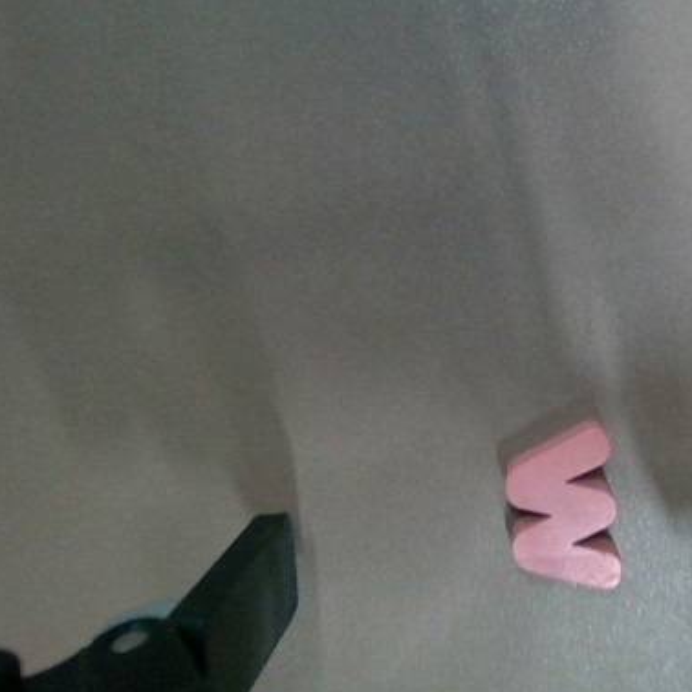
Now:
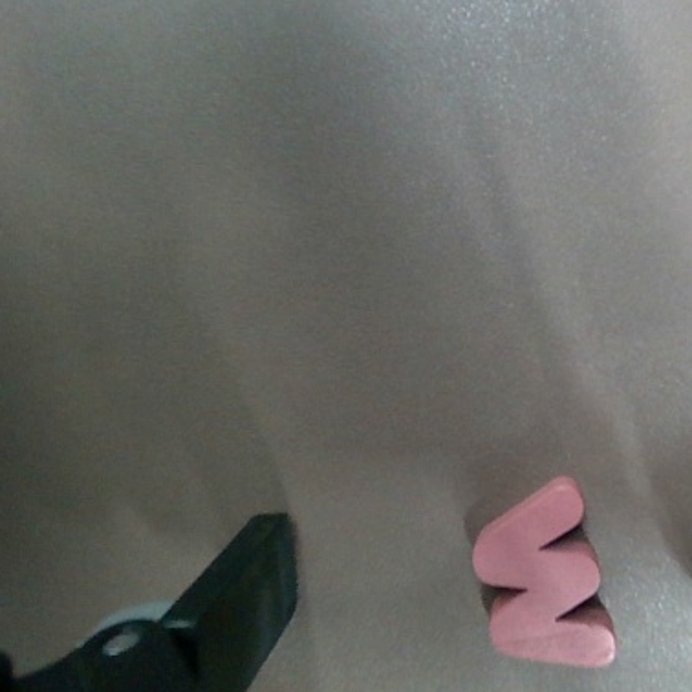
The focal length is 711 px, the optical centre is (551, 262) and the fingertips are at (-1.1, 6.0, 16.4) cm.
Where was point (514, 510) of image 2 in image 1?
[545, 446]
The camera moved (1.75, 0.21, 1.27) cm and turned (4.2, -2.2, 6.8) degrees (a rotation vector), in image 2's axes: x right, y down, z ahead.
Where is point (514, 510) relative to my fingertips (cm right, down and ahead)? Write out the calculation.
In image 1: (545, 446)
Lens distortion: small
With the camera's turn undone = (545, 446) rotated by (-4.2, 2.2, -6.8) degrees = (598, 501)
Disparity in x = 598 − 514 = 84 px
Pixels from centre = 598 − 551 = 47 px
Depth = (focal length × move right − pixels from centre × move ahead) ÷ disparity = (711 × 1.75 − 47 × 1.27) ÷ 84 = (1244.25 − 59.69) ÷ 84 = 1184.56 ÷ 84 = 14.1 cm
Right of the camera = (x − centre x) × depth ÷ focal length = (514 − 551) × 14.1 ÷ 711 = -0.7 cm
Down from the camera = (y − centre y) × depth ÷ focal length = (510 − 262) × 14.1 ÷ 711 = 4.9 cm
From the fingertips = (right, down, depth) − fingertips = (-0.7, 4.9, 14.1) − (-1.1, 6.0, 16.4) = (0.4, -1.1, -2.3) cm
Between the fingers? maybe
